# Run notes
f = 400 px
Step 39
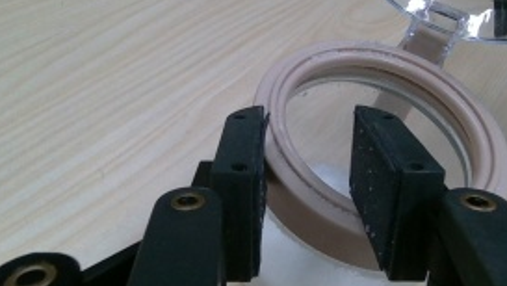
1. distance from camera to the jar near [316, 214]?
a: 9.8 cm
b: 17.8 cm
a
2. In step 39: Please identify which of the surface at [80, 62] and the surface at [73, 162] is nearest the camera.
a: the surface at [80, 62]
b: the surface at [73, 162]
b
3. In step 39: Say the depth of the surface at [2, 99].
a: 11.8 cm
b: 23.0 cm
b
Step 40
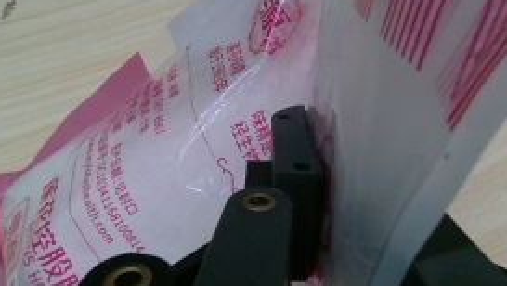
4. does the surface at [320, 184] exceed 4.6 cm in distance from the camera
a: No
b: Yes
b
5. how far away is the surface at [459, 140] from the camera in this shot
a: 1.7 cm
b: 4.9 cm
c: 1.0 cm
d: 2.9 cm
b
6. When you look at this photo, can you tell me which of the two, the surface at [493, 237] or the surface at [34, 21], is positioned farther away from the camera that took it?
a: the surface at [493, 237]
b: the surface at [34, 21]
b
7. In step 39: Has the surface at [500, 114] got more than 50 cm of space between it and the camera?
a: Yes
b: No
b
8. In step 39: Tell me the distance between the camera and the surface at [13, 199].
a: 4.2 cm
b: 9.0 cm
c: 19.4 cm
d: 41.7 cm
c
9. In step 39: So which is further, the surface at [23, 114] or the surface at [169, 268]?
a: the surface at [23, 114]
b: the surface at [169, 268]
a
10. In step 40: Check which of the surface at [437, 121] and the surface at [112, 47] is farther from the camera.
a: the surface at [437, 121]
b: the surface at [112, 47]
b
